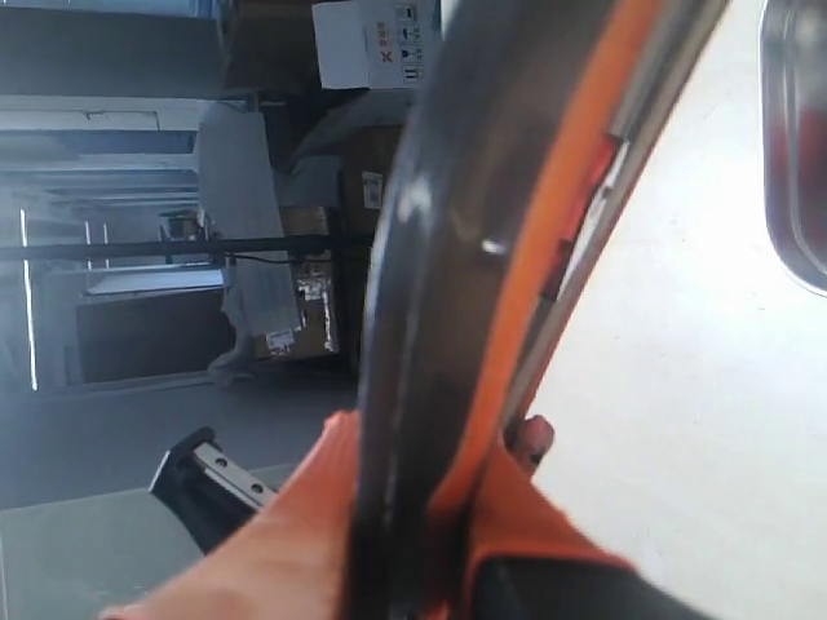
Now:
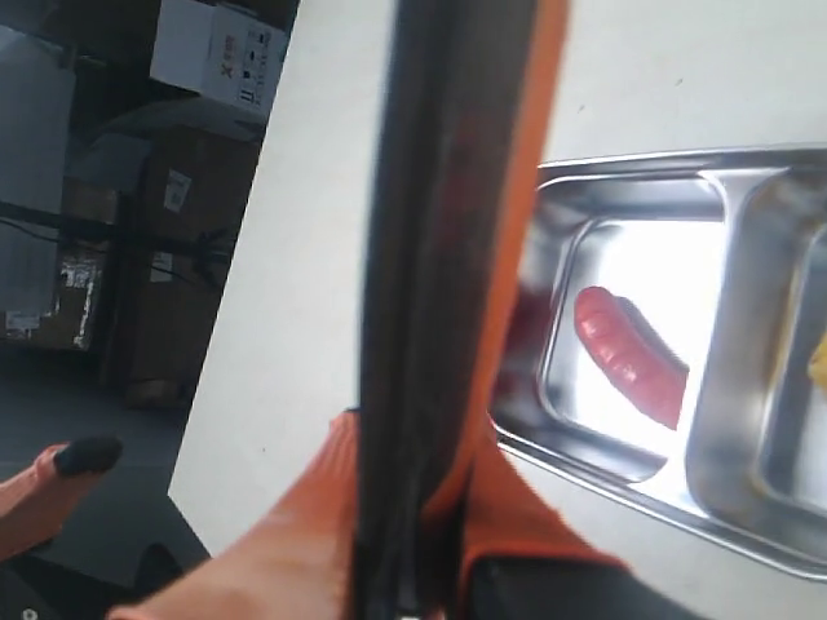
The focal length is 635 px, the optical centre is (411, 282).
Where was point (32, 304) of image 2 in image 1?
[284, 322]
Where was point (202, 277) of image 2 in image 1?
hidden
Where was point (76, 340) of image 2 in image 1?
[326, 345]
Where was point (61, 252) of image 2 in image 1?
[294, 271]
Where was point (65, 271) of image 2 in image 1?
[302, 288]
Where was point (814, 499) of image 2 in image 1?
out of view
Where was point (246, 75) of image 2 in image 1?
[405, 54]
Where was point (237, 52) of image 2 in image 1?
[390, 35]
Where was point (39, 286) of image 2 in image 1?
[285, 306]
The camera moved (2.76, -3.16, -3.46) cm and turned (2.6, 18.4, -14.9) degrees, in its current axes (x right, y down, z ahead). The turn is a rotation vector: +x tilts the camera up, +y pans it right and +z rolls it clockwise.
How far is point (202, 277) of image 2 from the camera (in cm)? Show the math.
In image 1: hidden, so can't triangulate
Depth by eye ≈ 171.2 cm
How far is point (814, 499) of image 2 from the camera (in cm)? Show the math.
In image 1: out of view, so can't triangulate
Depth by eye ≈ 27.0 cm
